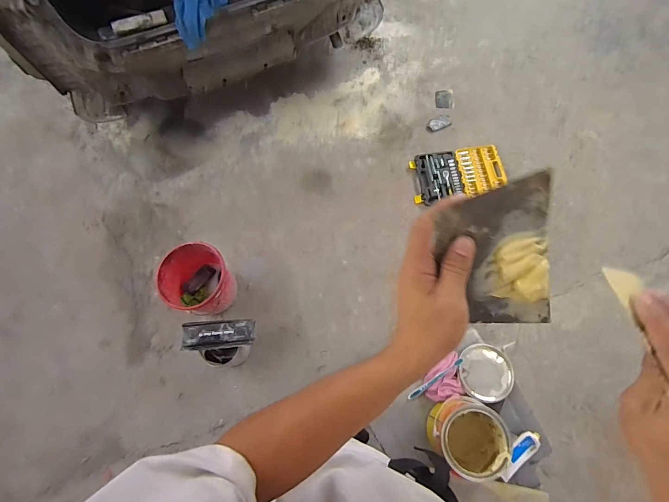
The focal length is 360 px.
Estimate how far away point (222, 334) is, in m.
1.302
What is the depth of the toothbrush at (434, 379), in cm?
98.8
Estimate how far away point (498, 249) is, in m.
0.314
